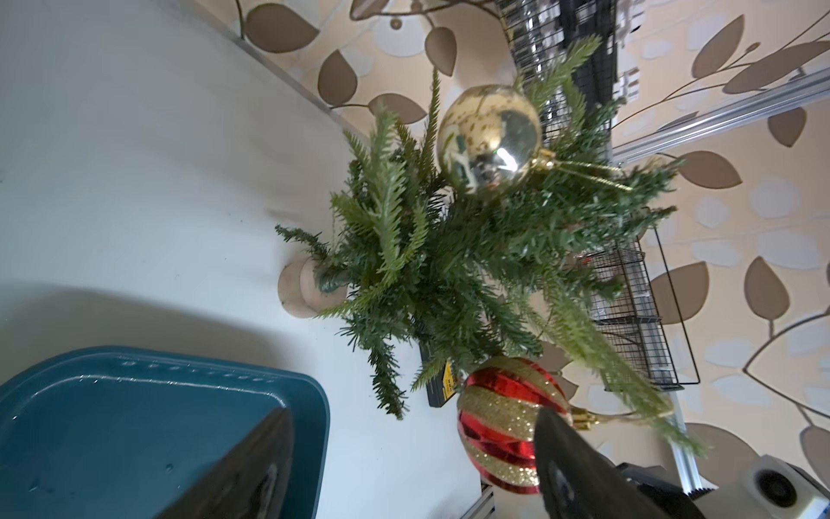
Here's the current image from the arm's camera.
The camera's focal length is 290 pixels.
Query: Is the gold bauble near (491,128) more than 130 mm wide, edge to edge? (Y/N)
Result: N.
